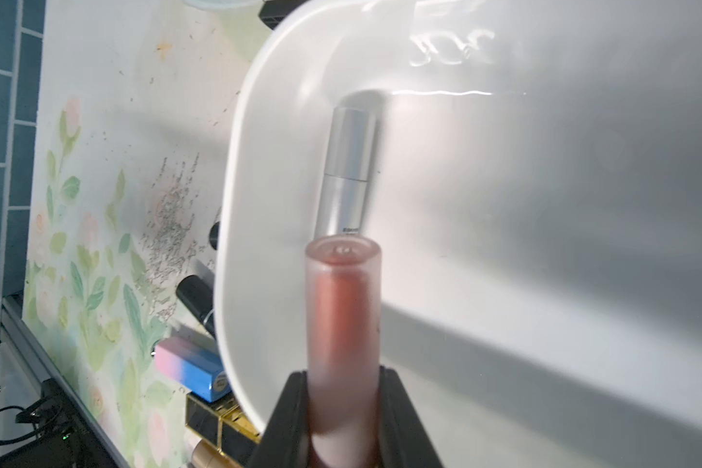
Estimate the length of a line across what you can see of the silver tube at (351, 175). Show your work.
True size: about 2.3 cm
Endpoints: (324, 171), (369, 178)
Apparent size = sqrt((369 - 324)^2 + (178 - 171)^2) = 46 px
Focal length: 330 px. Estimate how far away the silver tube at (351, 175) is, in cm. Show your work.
Depth = focal length * true size / apparent size = 330 * 2.3 / 46 = 16.5 cm
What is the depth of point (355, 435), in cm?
7.4
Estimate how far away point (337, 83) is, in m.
0.155
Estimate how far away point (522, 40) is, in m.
0.121
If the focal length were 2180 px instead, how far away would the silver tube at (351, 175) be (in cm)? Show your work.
Depth = focal length * true size / apparent size = 2180 * 2.3 / 46 = 109.0 cm
